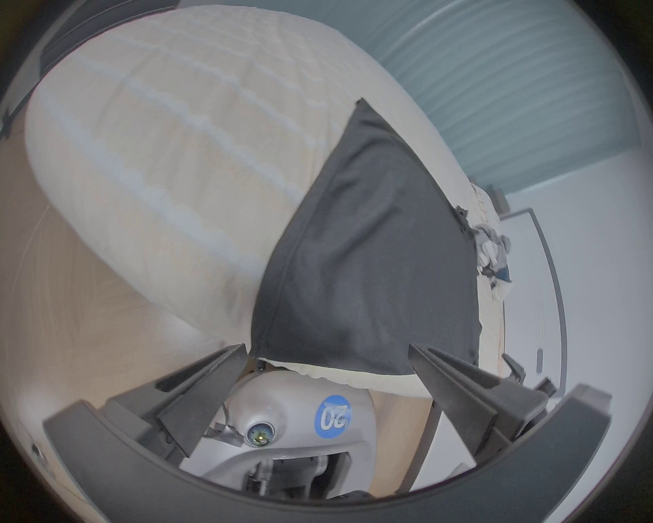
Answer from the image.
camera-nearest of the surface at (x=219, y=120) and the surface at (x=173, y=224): surface at (x=173, y=224)
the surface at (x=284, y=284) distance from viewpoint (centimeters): 13
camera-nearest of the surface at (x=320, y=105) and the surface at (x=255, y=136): surface at (x=255, y=136)
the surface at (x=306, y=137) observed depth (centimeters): 18
